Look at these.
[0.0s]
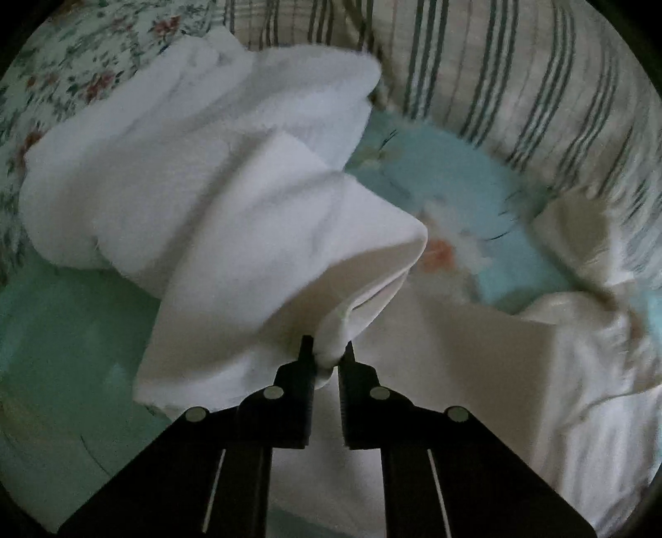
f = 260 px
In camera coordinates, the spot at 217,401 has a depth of 11 cm.
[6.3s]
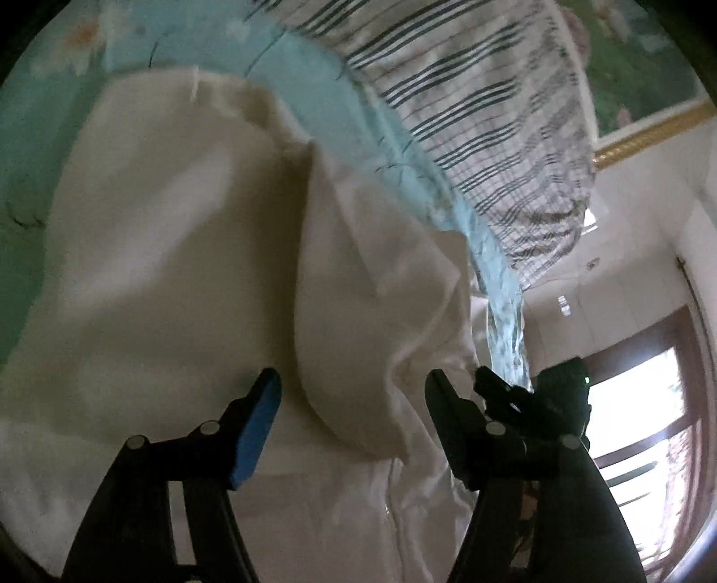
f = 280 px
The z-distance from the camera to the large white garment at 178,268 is 11 cm.
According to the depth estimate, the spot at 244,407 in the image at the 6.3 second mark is 9 cm from the camera.
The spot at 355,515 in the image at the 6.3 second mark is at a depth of 15 cm.
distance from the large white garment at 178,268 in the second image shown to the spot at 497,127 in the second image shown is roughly 48 cm
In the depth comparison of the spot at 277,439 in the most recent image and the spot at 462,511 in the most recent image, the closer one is the spot at 277,439 in the most recent image.
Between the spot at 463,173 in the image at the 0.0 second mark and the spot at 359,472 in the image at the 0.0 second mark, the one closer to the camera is the spot at 359,472 in the image at the 0.0 second mark.
